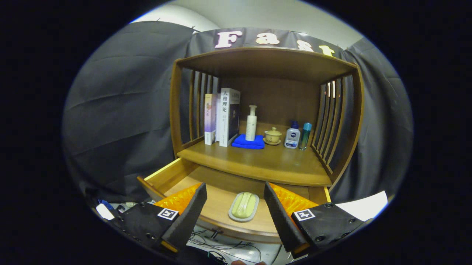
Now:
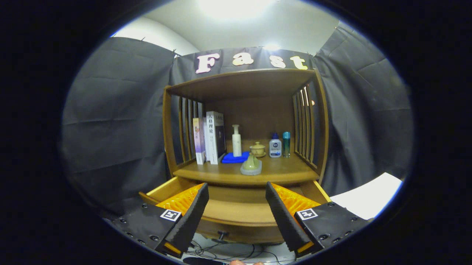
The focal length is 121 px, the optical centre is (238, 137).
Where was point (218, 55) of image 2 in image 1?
[240, 32]
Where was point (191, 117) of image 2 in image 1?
[204, 92]
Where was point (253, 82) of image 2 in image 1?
[281, 62]
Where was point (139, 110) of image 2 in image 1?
[151, 84]
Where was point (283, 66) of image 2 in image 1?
[311, 52]
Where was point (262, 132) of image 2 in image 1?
[281, 117]
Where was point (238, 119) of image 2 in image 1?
[256, 99]
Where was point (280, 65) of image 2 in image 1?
[308, 50]
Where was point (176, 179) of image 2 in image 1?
[179, 161]
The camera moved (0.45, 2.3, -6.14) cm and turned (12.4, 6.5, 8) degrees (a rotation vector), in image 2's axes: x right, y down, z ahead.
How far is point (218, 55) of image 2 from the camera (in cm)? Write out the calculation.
Match in image 1: (240, 32)
Lens distortion: too large to triangulate
Estimated depth ~ 115.8 cm
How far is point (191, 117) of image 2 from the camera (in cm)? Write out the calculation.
Match in image 1: (204, 92)
Lens distortion: too large to triangulate
Estimated depth ~ 57.7 cm
